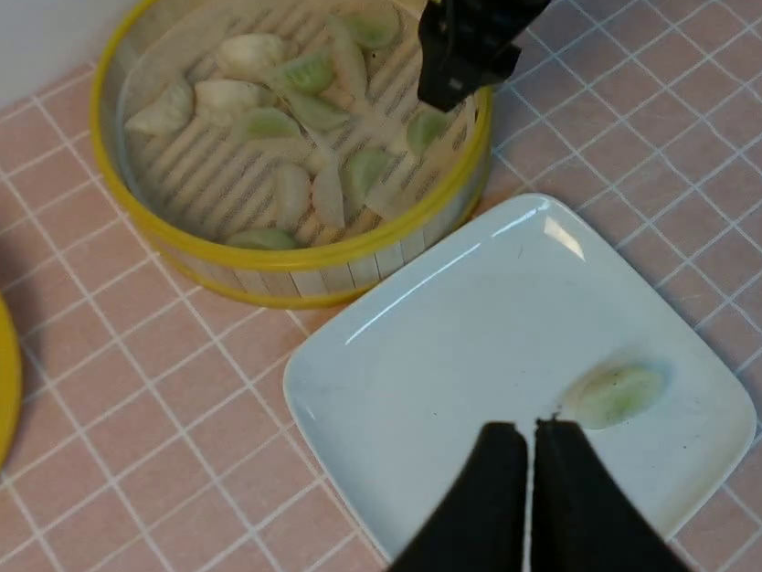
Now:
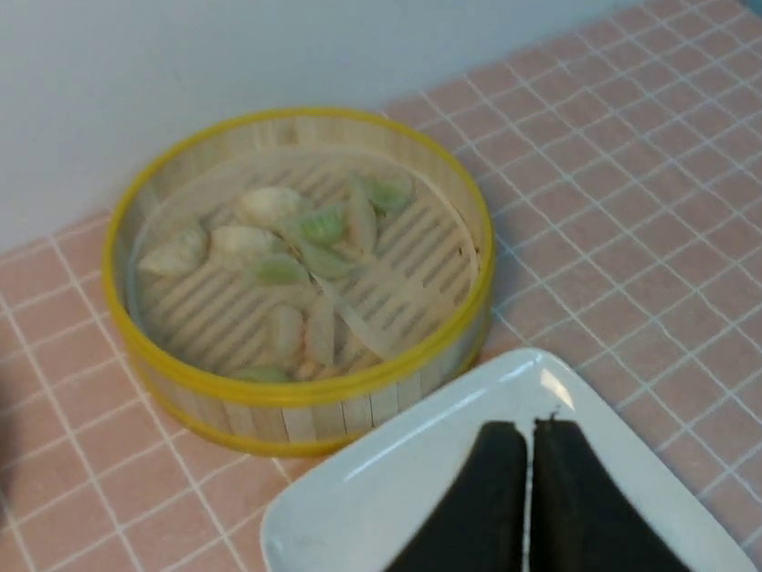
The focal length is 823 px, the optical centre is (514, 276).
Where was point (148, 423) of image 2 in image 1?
[162, 282]
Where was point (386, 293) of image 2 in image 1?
[381, 141]
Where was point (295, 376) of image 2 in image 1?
[297, 235]
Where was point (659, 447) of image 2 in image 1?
[659, 282]
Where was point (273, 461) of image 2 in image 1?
[288, 313]
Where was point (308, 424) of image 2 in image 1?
[317, 282]
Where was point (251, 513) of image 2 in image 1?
[273, 362]
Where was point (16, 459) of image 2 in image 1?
[41, 323]
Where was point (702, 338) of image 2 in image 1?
[707, 169]
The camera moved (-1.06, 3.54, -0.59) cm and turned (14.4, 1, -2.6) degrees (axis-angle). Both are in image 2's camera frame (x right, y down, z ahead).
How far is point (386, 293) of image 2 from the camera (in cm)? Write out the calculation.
Match in image 1: (381, 141)
Lens distortion: small
With the camera's turn undone = (381, 141) rotated by (-14.4, -1, 2.6) degrees = (369, 343)
Shift in y = 343 - 293 = 50 px
Pixels from centre = 343 - 276 = 67 px
Depth = (focal length * move down - pixels from centre * move ahead) / shift = (823 * 3.54 - 67 * (-0.59)) / 50 = (2913.42 - (-39.53)) / 50 = 2952.95 / 50 = 59.1 cm
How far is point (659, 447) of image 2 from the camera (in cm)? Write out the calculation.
Match in image 1: (659, 282)
Lens distortion: small
With the camera's turn undone = (659, 282) rotated by (-14.4, -1, 2.6) degrees = (644, 500)
Shift in y = 500 - 447 = 53 px
Pixels from centre = 500 - 276 = 224 px
Depth = (focal length * move down - pixels from centre * move ahead) / shift = (823 * 3.54 - 224 * (-0.59)) / 53 = (2913.42 - (-132.16)) / 53 = 3045.58 / 53 = 57.5 cm
